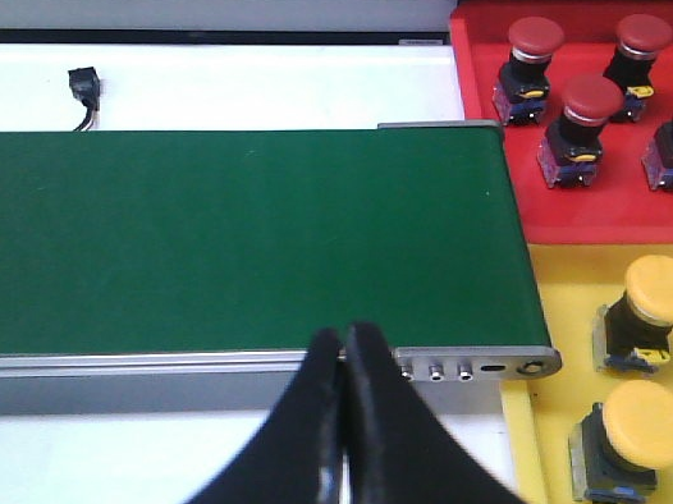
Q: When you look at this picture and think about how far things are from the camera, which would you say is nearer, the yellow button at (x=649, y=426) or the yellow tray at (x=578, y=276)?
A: the yellow button
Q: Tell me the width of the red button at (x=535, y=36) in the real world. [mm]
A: approximately 37 millimeters
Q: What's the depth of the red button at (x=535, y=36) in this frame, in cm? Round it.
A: approximately 43 centimeters
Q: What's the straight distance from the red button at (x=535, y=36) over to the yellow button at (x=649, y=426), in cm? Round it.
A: approximately 26 centimeters
